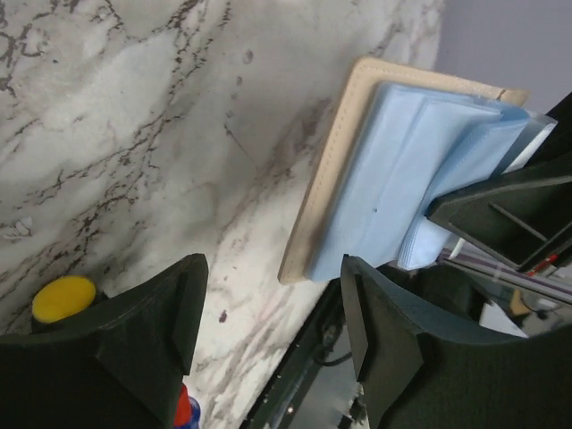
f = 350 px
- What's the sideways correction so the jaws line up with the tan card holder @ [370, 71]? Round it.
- 0.03 m to the right.
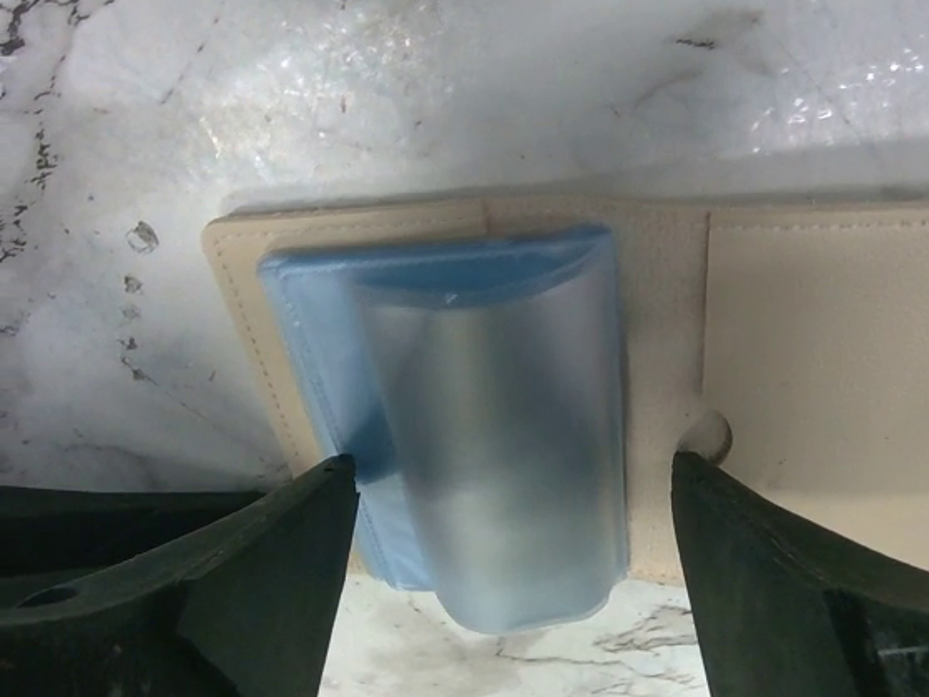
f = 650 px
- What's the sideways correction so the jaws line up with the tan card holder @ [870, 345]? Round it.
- 0.07 m to the right.
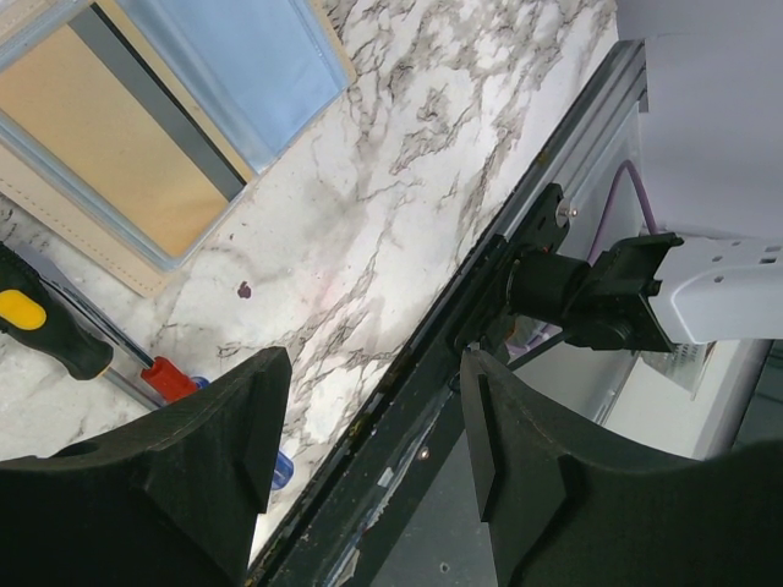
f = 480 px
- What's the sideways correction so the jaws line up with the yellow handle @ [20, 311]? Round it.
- 0.12 m to the left.
